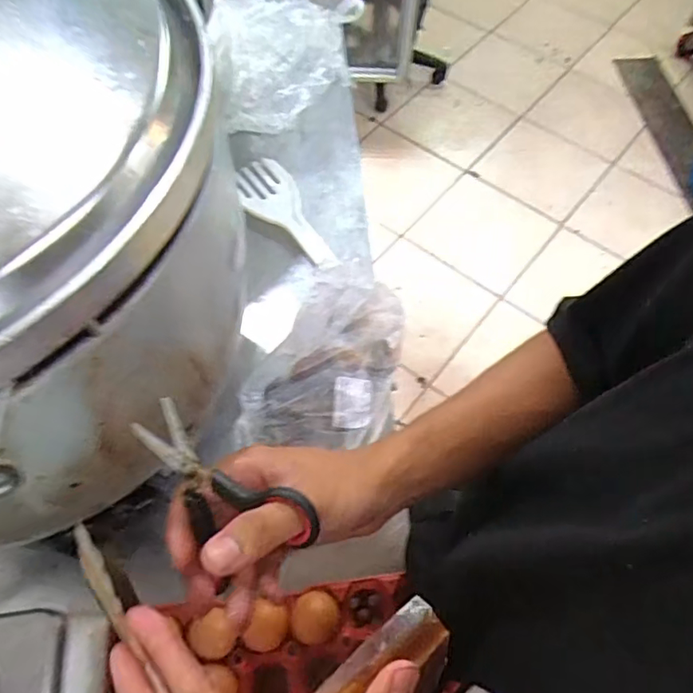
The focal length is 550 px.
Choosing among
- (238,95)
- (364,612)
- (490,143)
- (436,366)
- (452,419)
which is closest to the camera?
(452,419)

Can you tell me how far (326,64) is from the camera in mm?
845

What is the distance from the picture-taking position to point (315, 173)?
840 millimetres

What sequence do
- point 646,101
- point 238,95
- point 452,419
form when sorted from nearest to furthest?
point 452,419, point 238,95, point 646,101

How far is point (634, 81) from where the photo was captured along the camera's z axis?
2330 millimetres

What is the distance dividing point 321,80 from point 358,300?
440mm

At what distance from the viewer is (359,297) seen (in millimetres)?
607

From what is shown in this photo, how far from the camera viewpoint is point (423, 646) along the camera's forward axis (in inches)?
9.59

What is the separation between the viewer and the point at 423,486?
13.37 inches

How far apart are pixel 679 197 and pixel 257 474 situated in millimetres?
2149

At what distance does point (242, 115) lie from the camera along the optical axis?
0.879 metres

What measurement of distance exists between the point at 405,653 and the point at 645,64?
279.5cm

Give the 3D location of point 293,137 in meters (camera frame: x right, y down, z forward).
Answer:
(-0.085, -0.338, 0.884)

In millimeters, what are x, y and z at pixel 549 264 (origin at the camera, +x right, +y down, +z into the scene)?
(678, -275, 1828)

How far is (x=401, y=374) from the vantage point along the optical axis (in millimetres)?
1602

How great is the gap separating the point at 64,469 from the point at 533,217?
1.856 metres

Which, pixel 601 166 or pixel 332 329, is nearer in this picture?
pixel 332 329

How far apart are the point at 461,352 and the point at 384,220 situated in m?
0.567

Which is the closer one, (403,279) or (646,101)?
(403,279)

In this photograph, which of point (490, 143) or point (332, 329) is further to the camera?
point (490, 143)

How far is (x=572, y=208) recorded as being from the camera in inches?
76.35

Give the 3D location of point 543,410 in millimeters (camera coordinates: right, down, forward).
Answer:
(132, 43, 366)

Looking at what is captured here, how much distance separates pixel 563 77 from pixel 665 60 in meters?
0.399
